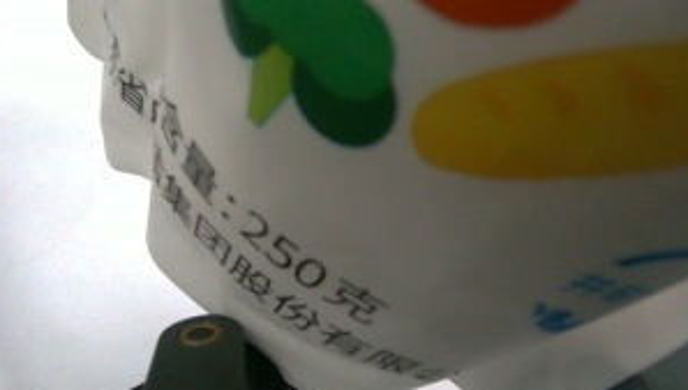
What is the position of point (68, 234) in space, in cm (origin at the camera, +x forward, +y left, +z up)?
(16.4, 9.0, -1.3)

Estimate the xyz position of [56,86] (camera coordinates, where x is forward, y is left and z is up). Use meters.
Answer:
(0.228, 0.129, 0.048)

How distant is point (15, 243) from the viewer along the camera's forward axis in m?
0.16

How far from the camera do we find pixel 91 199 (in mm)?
176

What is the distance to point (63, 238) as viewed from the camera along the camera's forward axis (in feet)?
0.53

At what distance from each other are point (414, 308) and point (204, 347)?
0.03 m

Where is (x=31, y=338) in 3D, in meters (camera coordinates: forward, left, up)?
(0.136, 0.086, -0.039)

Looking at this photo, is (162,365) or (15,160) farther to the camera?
(15,160)

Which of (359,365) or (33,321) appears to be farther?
(33,321)

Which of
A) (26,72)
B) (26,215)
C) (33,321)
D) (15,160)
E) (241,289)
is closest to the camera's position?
(241,289)

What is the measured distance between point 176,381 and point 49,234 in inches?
4.94

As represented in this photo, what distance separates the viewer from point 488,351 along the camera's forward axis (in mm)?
60

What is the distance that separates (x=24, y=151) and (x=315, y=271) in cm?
18.2

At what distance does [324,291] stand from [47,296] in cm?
12.1

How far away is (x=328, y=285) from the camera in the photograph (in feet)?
0.20

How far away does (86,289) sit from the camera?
0.487 feet

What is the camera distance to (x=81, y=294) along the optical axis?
0.483 feet

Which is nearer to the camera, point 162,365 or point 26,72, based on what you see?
point 162,365

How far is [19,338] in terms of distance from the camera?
13.6 cm

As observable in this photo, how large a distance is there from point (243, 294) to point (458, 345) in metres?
0.03

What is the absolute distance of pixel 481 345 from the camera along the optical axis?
0.06m

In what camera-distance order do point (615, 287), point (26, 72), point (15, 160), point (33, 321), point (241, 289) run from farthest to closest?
point (26, 72), point (15, 160), point (33, 321), point (241, 289), point (615, 287)

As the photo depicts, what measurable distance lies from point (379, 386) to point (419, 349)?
12mm
